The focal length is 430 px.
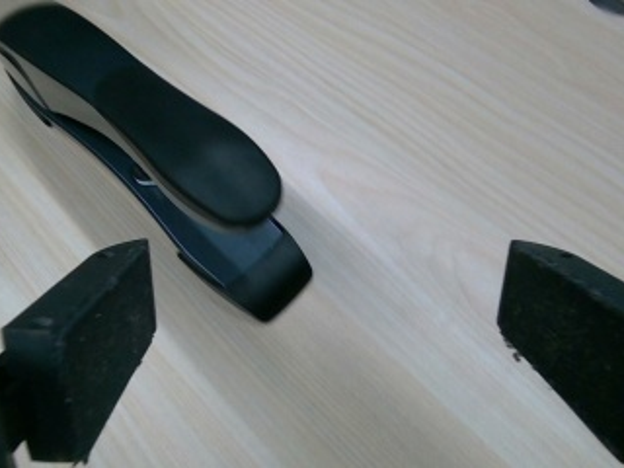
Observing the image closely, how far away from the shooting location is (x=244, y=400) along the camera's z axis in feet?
0.669

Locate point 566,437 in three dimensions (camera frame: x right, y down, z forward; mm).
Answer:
(119, 96, 204)

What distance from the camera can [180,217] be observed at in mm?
225

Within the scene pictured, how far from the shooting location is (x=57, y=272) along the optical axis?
22.6cm

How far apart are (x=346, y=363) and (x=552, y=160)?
0.587 ft

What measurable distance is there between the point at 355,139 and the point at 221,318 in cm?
13.7

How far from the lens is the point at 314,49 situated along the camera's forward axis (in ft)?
0.979

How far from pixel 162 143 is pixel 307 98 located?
0.494ft

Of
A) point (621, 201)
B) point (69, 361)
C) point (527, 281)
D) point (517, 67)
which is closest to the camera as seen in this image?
point (69, 361)

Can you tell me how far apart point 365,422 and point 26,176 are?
9.48 inches

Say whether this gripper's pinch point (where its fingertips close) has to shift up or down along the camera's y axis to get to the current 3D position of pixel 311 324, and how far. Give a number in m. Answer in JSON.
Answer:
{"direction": "down", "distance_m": 0.040}

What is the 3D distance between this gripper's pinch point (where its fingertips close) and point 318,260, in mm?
123

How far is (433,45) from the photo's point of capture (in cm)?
30.3

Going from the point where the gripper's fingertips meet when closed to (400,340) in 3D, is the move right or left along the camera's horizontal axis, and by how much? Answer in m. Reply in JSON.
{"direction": "right", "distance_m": 0.042}

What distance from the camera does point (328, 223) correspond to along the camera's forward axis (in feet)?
0.800

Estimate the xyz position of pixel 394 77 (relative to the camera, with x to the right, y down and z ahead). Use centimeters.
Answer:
(5.6, -10.6, 29.0)

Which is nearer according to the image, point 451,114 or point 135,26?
point 451,114

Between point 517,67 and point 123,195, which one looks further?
point 517,67

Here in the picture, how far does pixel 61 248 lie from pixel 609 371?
24.9cm

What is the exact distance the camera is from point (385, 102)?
28.1 centimetres

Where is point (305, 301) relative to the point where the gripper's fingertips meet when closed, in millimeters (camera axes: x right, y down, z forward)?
(-7, 29, 112)

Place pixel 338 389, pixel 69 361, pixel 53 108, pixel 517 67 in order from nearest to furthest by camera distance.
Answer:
pixel 69 361 → pixel 338 389 → pixel 53 108 → pixel 517 67

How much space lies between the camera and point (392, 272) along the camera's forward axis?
0.234 meters

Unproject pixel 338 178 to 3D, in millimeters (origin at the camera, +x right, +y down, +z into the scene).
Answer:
(16, -33, 257)

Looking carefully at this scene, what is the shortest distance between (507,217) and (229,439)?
192 millimetres

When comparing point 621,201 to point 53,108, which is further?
point 621,201

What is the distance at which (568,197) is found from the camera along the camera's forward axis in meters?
0.257
